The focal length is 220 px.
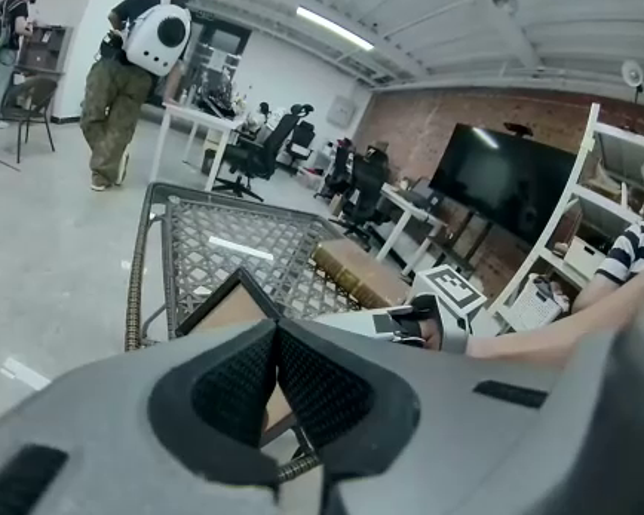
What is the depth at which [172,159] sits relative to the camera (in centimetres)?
220.1

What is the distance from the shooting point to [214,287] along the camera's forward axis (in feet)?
1.09

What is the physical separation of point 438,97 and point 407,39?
0.98 metres

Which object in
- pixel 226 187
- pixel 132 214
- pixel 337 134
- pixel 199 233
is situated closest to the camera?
pixel 199 233

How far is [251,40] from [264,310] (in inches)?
207.41

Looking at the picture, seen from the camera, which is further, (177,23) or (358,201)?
(358,201)

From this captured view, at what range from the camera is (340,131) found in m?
4.44

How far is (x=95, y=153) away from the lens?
95.2cm

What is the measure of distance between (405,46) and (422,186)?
2.36 m

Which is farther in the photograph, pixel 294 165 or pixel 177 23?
pixel 294 165

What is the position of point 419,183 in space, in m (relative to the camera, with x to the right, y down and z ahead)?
(1.166, -0.824, 2.509)

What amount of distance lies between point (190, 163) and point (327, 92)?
331.9cm

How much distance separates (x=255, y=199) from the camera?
234.9cm

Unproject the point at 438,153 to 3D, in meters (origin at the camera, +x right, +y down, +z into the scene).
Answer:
(1.620, -1.311, 2.730)

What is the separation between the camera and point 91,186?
3.439 feet

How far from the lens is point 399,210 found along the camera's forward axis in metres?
2.81

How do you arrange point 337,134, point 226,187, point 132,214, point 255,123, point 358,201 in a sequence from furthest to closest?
point 337,134
point 255,123
point 358,201
point 226,187
point 132,214

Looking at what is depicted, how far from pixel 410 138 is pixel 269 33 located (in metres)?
3.50

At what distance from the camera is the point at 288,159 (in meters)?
4.60

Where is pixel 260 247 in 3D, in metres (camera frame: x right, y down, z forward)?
(-0.139, -0.021, 0.498)

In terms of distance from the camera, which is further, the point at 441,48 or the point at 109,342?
the point at 441,48

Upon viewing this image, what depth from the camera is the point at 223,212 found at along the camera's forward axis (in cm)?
52.8

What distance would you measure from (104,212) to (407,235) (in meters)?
3.16
